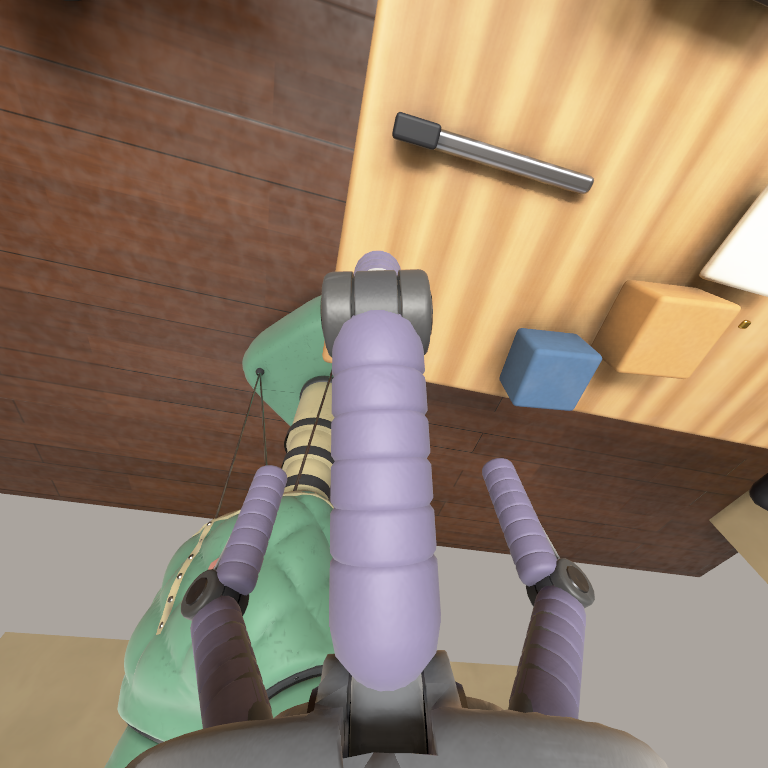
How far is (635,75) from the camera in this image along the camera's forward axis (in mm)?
246

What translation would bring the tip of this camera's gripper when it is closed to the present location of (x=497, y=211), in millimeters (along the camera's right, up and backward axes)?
(102, 169, -163)

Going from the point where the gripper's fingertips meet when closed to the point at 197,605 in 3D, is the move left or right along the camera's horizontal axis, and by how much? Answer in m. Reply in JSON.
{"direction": "left", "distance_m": 0.056}

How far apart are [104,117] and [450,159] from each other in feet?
3.662

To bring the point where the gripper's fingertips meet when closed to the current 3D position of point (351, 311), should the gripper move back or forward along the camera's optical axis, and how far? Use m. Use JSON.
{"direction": "back", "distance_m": 0.085}

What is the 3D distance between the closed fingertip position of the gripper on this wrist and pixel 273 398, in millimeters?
1087

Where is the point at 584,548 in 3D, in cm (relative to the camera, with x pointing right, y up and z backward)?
(127.9, -105.0, -210.3)

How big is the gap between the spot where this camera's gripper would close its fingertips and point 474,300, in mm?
251

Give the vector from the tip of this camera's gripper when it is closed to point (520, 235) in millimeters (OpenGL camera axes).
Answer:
(128, 153, -175)

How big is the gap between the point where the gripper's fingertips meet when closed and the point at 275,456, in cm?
158.5

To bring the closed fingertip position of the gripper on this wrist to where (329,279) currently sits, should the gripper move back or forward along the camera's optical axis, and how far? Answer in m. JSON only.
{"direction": "back", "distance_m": 0.084}

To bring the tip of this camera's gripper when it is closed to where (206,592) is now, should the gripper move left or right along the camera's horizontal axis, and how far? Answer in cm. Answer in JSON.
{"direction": "left", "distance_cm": 5.4}

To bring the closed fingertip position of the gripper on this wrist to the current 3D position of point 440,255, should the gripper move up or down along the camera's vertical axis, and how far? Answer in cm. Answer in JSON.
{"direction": "up", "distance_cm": 13.7}

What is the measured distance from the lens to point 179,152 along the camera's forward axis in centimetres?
91.3

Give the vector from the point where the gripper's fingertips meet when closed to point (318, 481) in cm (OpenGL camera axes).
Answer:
(-15.5, -21.7, -64.8)

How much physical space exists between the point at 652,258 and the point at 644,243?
20mm

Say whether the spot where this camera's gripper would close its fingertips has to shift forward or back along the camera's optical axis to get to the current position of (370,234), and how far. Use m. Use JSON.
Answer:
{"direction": "forward", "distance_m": 0.172}

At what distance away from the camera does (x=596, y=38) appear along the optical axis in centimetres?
23.4

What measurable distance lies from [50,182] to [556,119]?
1345 millimetres

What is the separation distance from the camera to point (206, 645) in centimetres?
8.8
